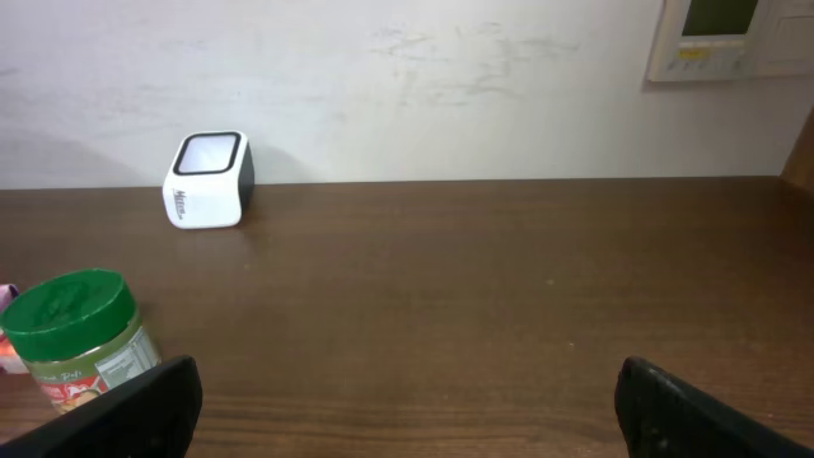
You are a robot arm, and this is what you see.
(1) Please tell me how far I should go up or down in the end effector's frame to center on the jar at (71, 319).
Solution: 3.2 inches down
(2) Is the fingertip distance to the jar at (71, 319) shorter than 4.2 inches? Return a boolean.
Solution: false
